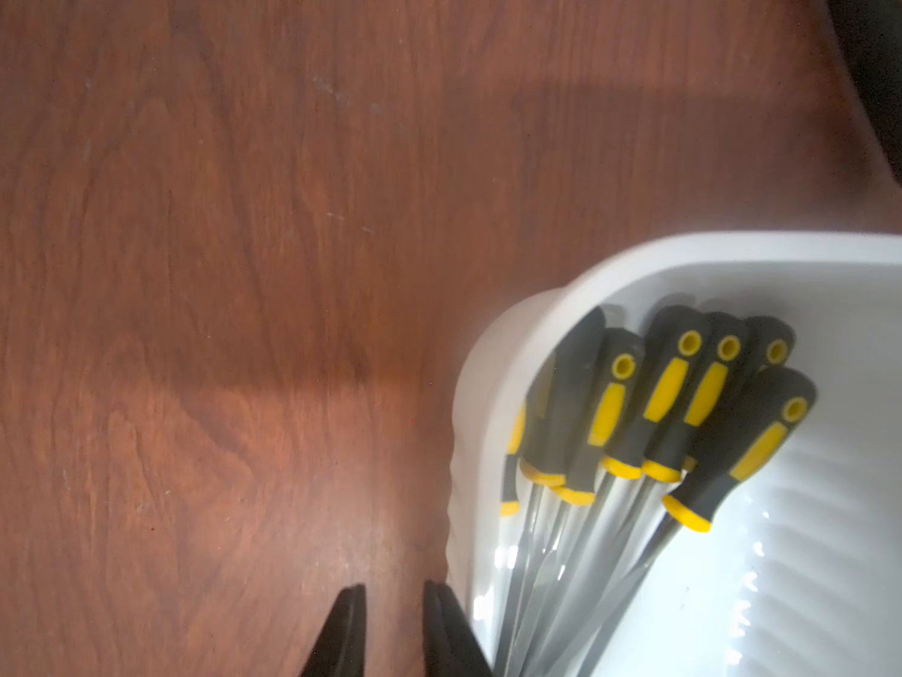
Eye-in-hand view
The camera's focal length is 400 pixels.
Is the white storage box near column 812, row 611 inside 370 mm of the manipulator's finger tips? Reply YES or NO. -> YES
